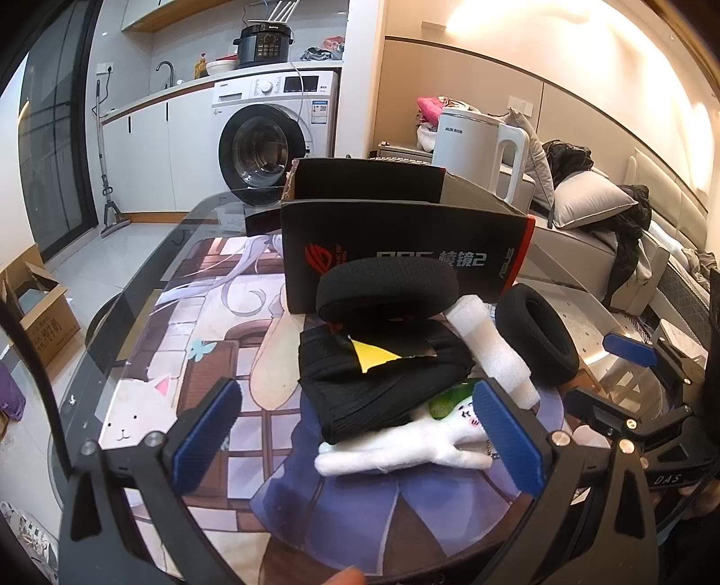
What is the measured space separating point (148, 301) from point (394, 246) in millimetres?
269

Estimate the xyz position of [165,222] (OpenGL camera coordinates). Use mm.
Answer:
(-1324, 524, -1511)

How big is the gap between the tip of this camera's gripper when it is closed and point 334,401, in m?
0.03

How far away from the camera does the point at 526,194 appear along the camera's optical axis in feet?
2.81

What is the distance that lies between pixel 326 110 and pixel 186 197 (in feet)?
3.36

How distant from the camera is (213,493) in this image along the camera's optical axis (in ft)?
0.38

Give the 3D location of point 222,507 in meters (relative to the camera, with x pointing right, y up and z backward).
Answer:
(-0.078, -0.119, -0.110)

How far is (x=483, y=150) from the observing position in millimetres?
415

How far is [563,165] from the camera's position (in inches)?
39.40

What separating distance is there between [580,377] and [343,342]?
24.0cm

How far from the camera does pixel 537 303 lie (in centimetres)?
22.8

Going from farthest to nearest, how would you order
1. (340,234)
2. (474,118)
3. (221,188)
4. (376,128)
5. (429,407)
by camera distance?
(376,128) > (221,188) > (474,118) > (340,234) > (429,407)

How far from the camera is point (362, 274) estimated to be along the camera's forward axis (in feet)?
0.55

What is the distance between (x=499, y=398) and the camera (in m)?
0.09

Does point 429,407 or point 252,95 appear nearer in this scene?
point 429,407

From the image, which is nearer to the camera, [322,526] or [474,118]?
[322,526]

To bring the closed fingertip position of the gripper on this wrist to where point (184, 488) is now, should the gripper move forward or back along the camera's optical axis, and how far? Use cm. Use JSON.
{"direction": "back", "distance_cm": 7.8}

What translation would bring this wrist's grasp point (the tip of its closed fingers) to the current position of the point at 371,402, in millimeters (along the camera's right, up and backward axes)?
(7, -23, -15)

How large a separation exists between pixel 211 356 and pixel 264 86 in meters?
1.25

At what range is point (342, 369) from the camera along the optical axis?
157 mm

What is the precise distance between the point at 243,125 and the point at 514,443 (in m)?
1.38

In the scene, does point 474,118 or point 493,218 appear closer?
point 493,218

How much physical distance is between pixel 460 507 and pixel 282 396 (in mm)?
140

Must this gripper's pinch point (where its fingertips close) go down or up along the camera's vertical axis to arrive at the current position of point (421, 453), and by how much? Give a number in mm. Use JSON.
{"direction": "down", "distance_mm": 49}

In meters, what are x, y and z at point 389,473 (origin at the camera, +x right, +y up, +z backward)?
(0.018, -0.105, -0.142)

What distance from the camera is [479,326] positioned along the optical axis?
0.15m

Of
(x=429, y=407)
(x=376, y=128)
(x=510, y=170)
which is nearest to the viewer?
(x=429, y=407)
